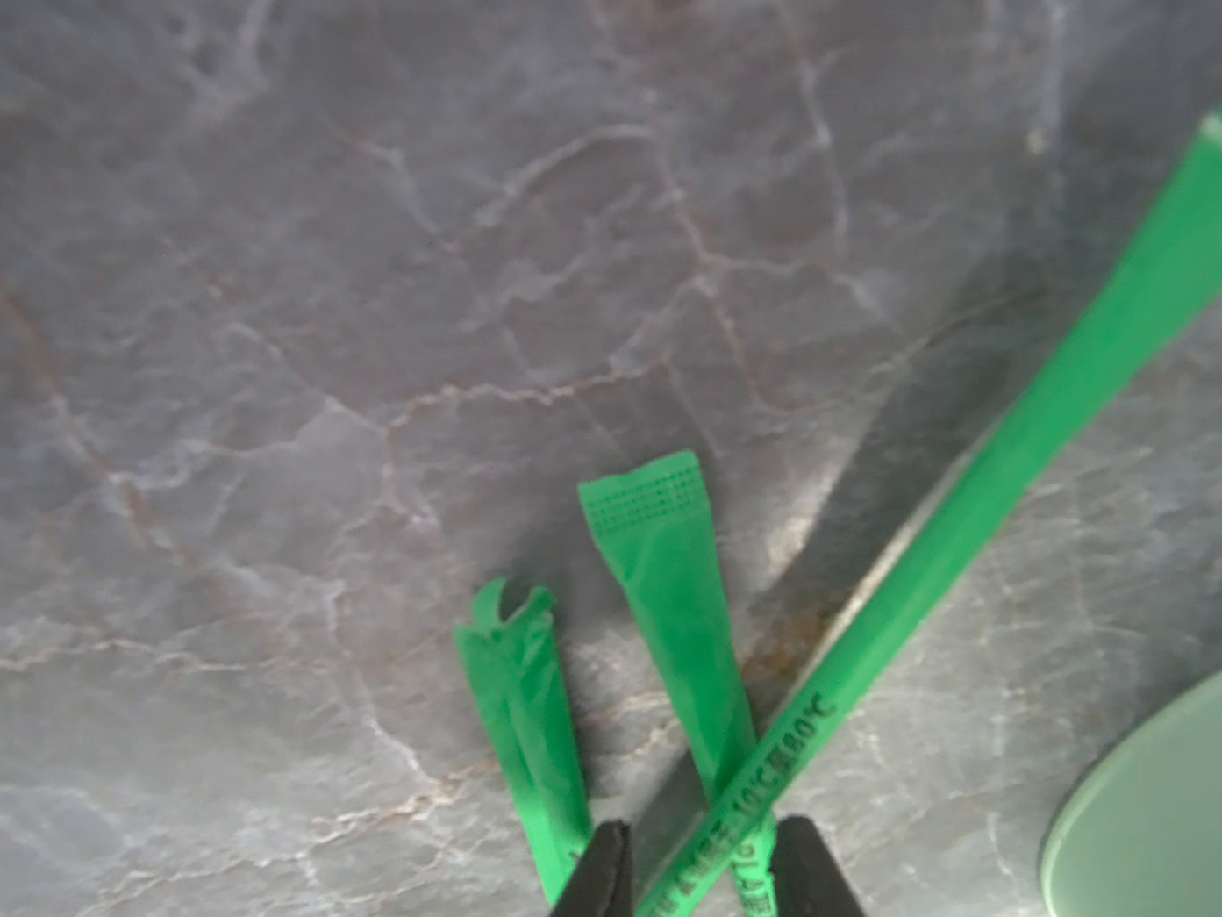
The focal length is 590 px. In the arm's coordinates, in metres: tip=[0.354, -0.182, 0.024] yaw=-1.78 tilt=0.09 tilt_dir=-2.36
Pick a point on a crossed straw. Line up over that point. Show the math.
Crossed straw: at (982, 510)
Where the gripper would land: (693, 845)
Gap right in the picture ≈ 0.035 m
Gap up in the picture ≈ 0.057 m
Picture right, in the arm's axes = (cos(yaw), sin(yaw)) = (cos(-1.78), sin(-1.78)) = (-0.208, -0.978)
Picture up, in the arm's axes = (-sin(yaw), cos(yaw)) = (0.978, -0.208)
Move = gap right * picture right + gap up * picture up = 0.035 * (-0.208, -0.978) + 0.057 * (0.978, -0.208) = (0.048, -0.046) m
Goal = tip + move = (0.354, -0.182) + (0.048, -0.046) = (0.402, -0.228) m
Distance to move = sqrt(0.048^2 + (-0.046)^2) = 0.066 m
Lined up before moving (within 0.02 m)? 0.066 >= 0.02, so no
